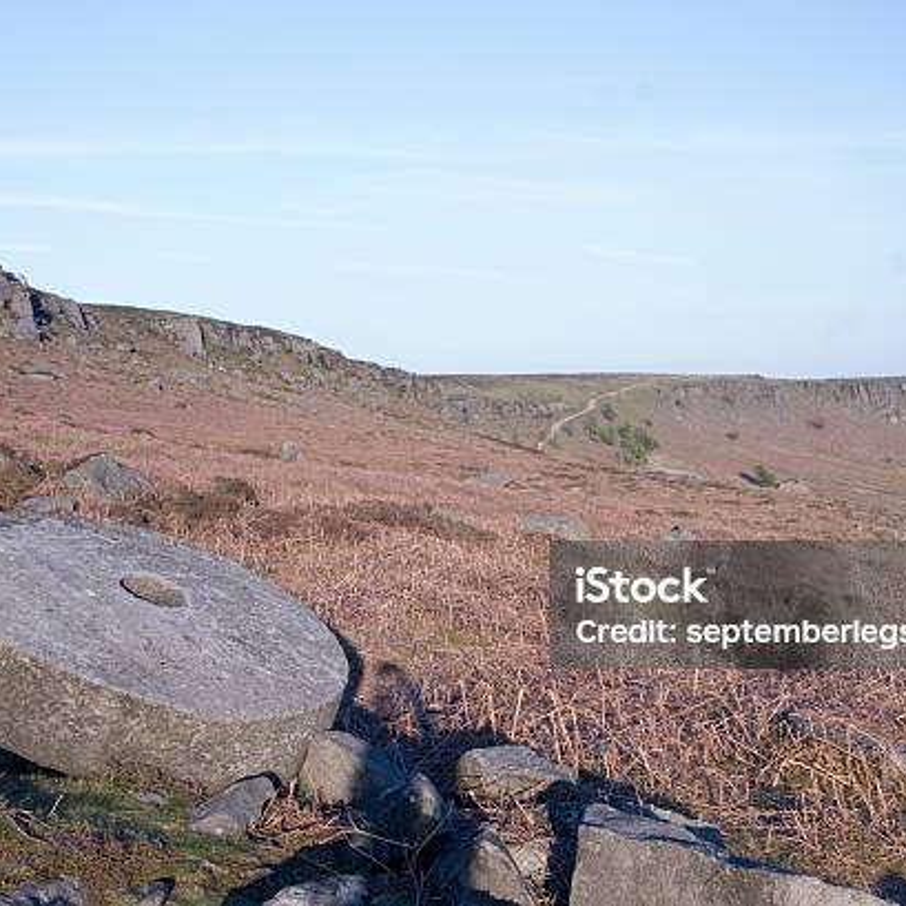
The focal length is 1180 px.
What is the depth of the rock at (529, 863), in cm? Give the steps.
Edges: (509, 854), (556, 854)
Physical size ≈ 23.0 cm
Size in the image = 556 − 509 = 47 px
Distance = focal length × physical size ÷ size in the image = 1180 × 23.0 ÷ 47 = 577.4 cm
